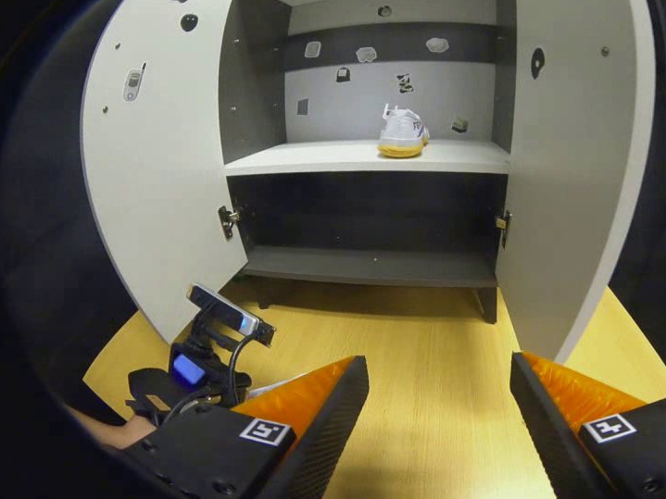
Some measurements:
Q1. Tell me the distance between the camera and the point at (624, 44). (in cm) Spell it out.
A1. six centimetres

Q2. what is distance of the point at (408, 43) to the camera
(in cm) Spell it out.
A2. forty-eight centimetres

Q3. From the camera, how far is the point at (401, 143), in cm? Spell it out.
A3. thirty-six centimetres

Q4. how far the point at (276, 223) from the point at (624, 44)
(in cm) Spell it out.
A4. sixty-nine centimetres

